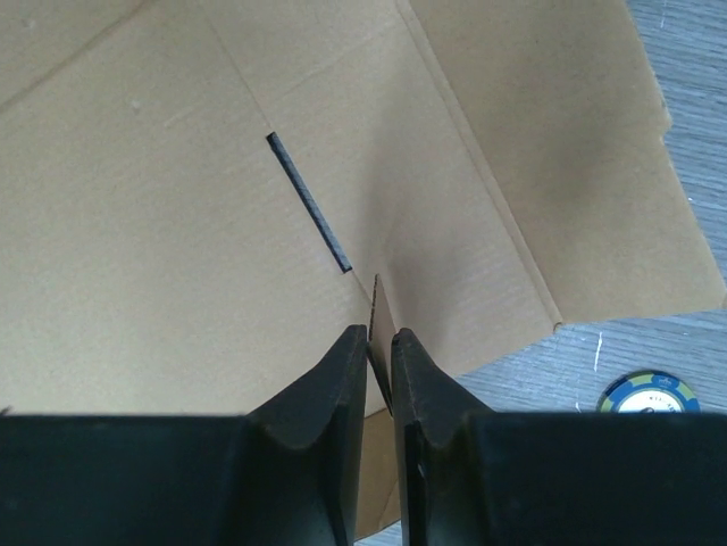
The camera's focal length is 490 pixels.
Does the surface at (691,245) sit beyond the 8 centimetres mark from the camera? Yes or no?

yes

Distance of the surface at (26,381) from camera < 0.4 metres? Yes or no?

yes

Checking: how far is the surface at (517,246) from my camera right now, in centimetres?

17.8

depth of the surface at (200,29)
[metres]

0.185

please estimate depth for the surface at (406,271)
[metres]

0.186

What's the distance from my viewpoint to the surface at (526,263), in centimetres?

17.8

